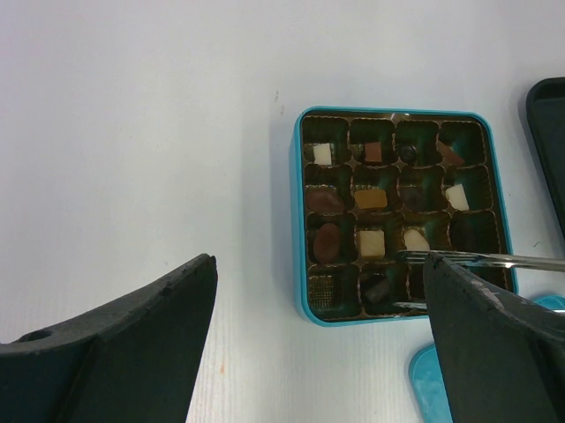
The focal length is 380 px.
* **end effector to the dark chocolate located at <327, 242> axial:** 0.113 m
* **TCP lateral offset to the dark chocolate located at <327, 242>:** right 0.005 m
